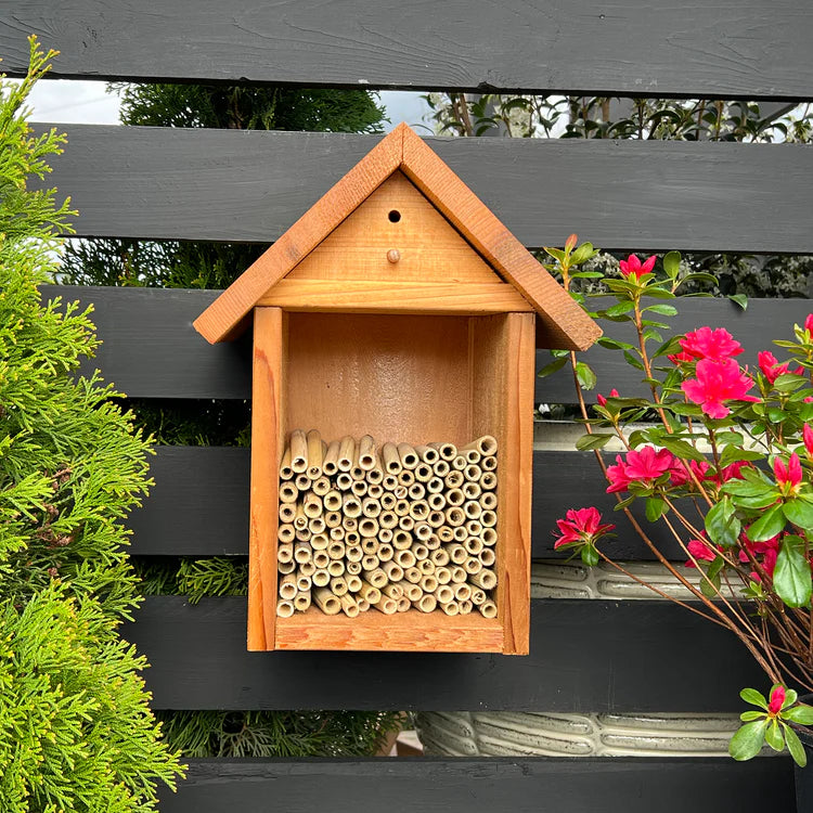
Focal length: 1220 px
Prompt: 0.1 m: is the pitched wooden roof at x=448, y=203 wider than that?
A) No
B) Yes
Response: B

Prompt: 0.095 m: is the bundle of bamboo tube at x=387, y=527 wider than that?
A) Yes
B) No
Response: A

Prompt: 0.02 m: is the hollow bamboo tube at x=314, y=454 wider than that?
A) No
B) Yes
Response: A

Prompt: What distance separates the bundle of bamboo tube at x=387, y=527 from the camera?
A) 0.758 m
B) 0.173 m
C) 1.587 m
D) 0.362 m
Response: A

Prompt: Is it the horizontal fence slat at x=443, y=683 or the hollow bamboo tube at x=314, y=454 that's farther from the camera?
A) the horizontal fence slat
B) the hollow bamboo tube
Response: A

